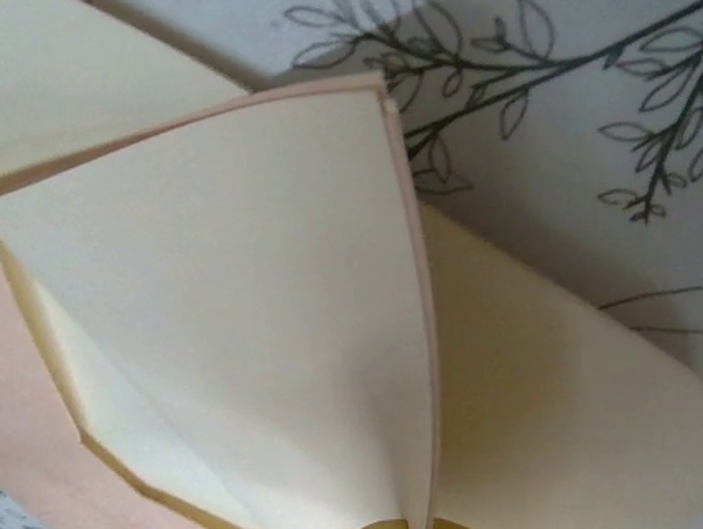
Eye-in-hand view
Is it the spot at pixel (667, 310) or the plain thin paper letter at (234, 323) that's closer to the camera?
The spot at pixel (667, 310) is the nearer one.
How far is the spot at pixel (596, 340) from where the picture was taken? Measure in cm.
Its depth is about 6.5 centimetres.
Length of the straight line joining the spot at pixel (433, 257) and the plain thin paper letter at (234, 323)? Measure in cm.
Approximately 3.1 centimetres.
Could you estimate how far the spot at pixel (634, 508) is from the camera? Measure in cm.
The camera is 7.9 centimetres from the spot at pixel (634, 508).
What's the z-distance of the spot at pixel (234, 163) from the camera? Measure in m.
Around 0.068 metres.
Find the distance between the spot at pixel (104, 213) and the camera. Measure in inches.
It's about 3.3 inches away.
